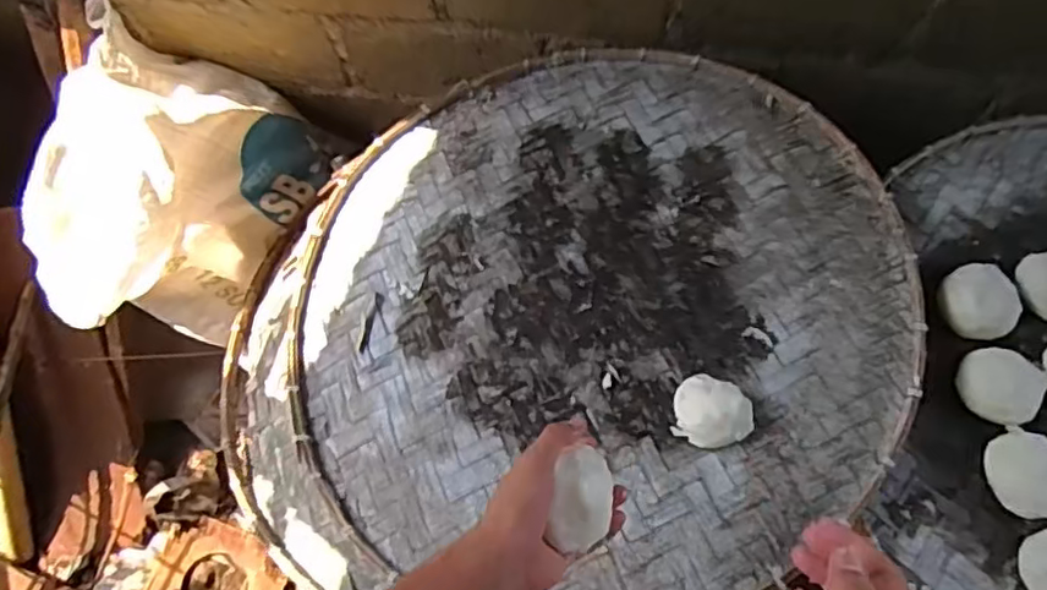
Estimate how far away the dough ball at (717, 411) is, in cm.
73.6
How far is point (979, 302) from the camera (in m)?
0.765
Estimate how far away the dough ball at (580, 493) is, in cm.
54.8
